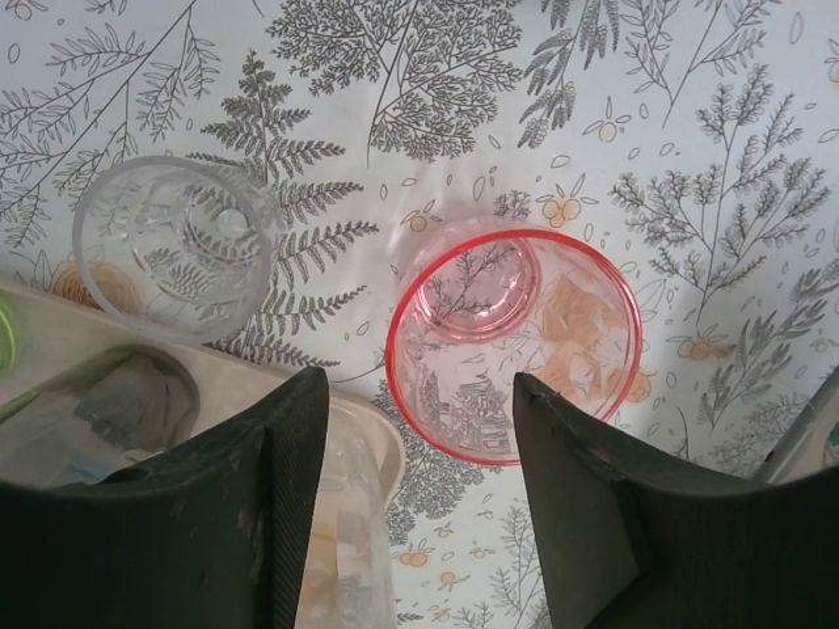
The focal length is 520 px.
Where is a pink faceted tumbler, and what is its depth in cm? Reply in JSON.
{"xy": [505, 298], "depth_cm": 25.4}
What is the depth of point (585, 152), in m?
0.23
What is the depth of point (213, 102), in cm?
21.7
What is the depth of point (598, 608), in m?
0.08
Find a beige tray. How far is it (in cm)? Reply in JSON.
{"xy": [66, 333], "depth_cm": 24.4}
